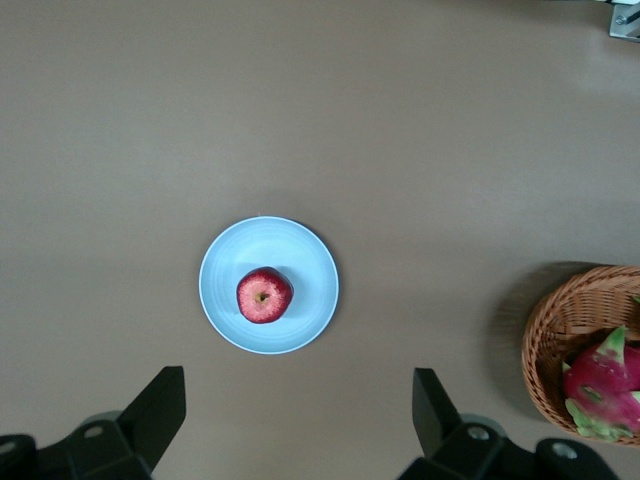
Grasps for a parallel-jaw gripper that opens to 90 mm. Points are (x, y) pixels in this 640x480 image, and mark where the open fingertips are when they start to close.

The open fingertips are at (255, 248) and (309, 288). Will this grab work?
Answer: No

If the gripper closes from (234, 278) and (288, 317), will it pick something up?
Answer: Yes

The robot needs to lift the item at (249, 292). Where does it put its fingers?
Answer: [[237, 273], [292, 312]]

